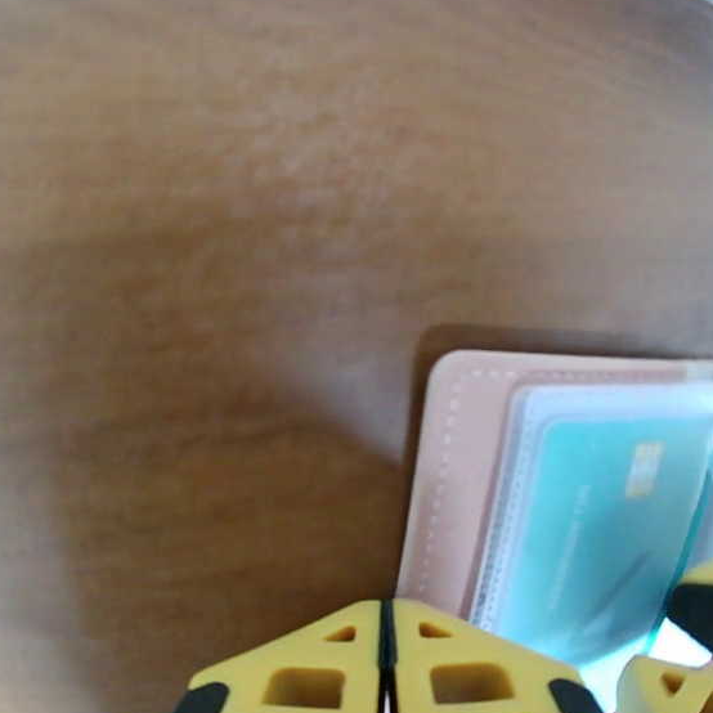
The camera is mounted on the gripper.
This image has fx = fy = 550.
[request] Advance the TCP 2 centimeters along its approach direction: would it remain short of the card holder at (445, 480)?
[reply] no
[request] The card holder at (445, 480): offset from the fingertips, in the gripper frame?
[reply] 0.6 centimeters to the right / 2.6 centimeters up / 0.8 centimeters forward
